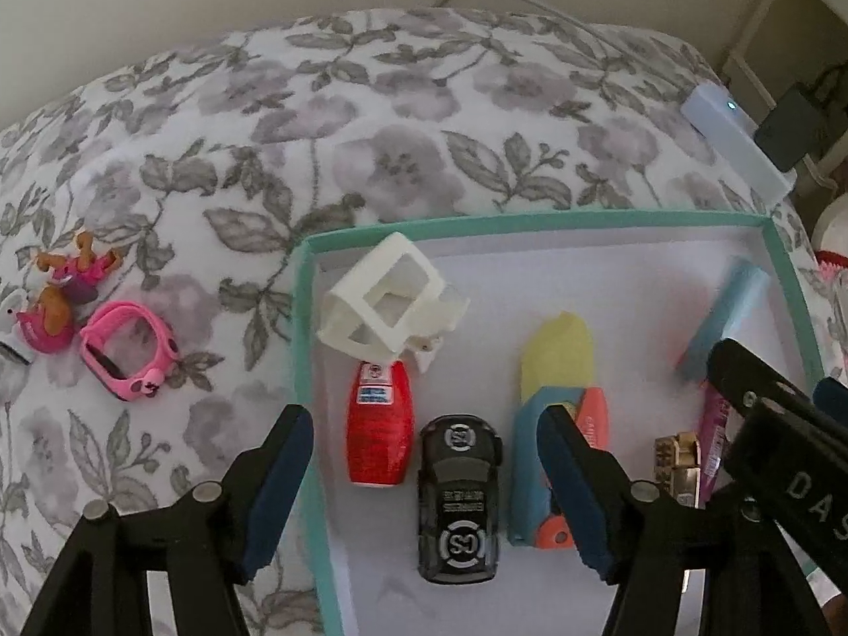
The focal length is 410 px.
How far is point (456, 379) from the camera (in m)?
0.183
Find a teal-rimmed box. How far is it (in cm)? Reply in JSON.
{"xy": [302, 356], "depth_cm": 16.2}
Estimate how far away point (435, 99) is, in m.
0.250
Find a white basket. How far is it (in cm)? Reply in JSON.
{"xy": [388, 296], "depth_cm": 16.5}
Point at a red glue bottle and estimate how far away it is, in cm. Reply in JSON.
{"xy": [378, 426], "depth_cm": 15.6}
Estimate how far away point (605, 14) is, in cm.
32.7
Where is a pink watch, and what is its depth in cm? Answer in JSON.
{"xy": [127, 349], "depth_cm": 18.6}
